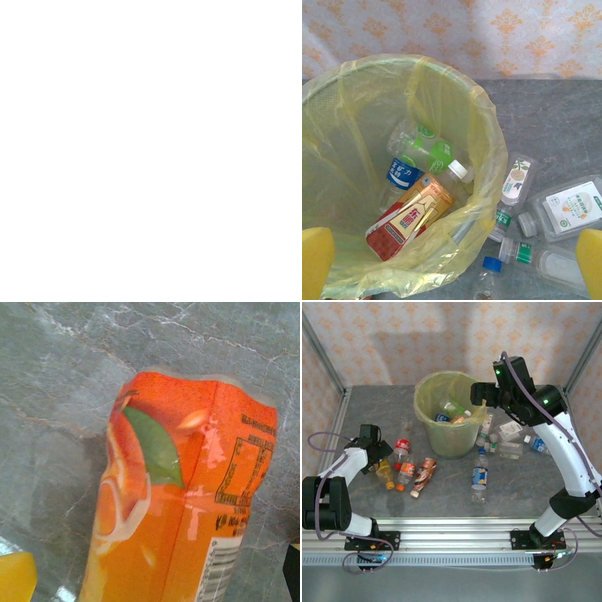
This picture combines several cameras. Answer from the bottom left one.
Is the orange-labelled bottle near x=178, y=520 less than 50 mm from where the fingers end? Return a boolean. True
